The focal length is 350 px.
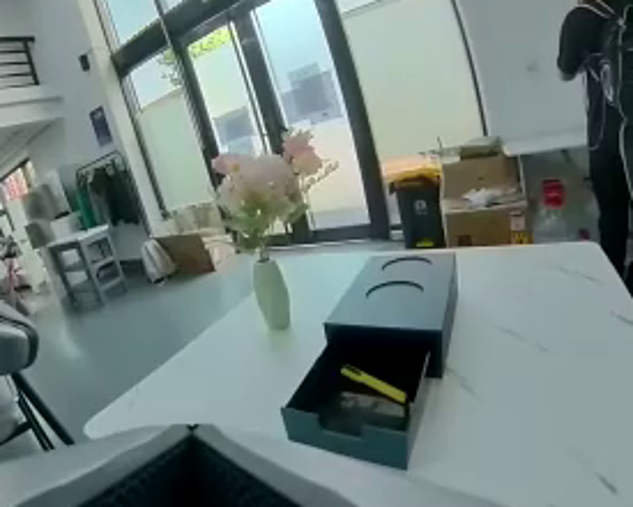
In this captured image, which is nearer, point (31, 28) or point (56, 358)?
point (56, 358)

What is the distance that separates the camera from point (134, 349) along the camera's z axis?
2162mm

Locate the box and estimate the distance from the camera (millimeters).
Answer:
(399, 303), 491 millimeters

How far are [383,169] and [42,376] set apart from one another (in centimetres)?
327.6

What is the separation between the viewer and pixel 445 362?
45.7 cm

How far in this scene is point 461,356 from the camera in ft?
1.531

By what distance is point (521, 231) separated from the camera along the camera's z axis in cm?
199.7

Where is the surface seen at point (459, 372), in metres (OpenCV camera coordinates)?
(0.183, 0.144, 0.437)

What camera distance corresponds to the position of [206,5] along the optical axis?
2903 millimetres

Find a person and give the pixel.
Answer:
(613,114)

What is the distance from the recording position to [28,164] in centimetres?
396.2

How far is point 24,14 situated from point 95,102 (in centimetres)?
211.5

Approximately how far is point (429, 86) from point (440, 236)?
1.201 m

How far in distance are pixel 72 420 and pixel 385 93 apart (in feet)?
10.878

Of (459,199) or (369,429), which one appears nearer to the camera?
(369,429)

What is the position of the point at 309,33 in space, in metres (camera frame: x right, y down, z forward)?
(0.039, -1.962, 2.905)

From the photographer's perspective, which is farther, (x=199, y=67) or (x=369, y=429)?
(x=199, y=67)

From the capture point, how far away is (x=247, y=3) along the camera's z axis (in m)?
2.884

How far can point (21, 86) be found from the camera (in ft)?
10.181
